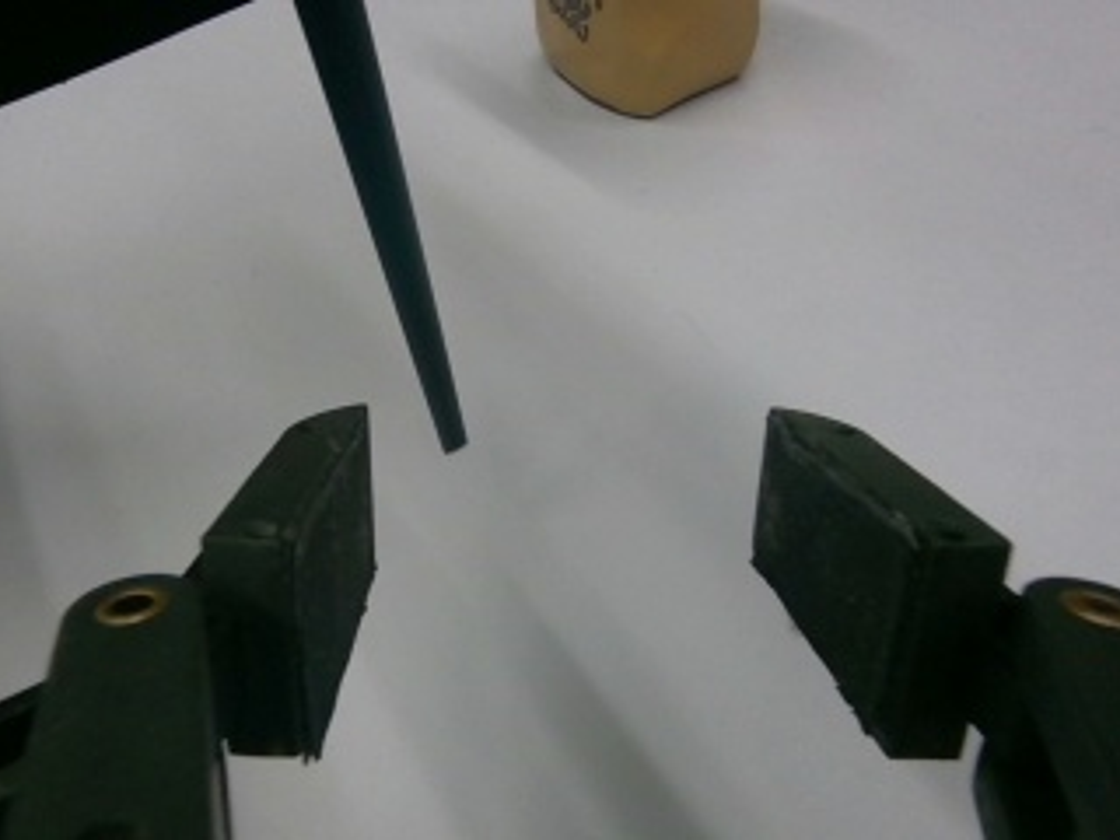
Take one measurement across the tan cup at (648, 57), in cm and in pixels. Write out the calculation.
Actual size ≈ 7.0 cm
Edge pixels: (547, 57), (747, 57)
Size in the image = 747 - 547 = 200 px
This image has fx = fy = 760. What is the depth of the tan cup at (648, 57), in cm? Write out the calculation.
Distance from the camera = focal length × actual size / size in the image = 760 × 7.0 / 200 = 26.6 cm
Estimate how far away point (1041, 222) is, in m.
0.21
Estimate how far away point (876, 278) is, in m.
0.20
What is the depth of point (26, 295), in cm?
26.0
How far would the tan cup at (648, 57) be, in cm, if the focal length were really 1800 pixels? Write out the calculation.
Distance from the camera = focal length × actual size / size in the image = 1800 × 7.0 / 200 = 63.0 cm
